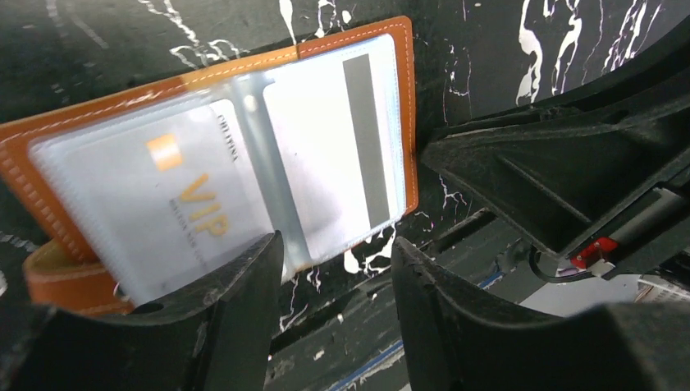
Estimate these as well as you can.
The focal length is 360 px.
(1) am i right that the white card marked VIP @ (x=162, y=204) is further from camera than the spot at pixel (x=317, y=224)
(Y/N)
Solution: N
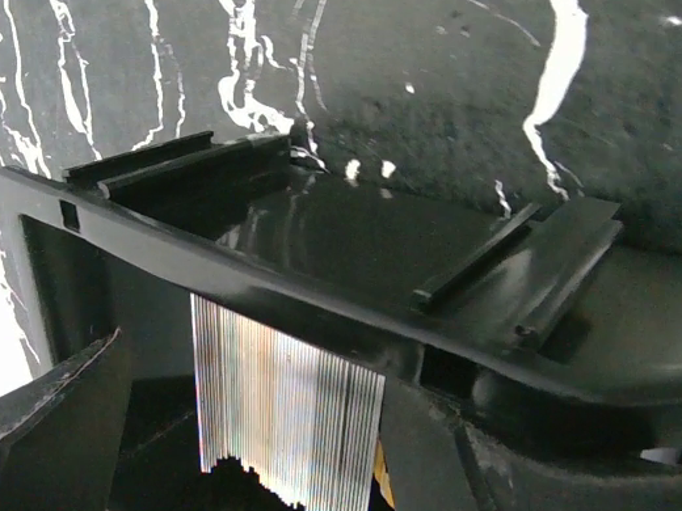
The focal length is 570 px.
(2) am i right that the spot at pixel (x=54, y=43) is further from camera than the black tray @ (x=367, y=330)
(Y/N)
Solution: Y
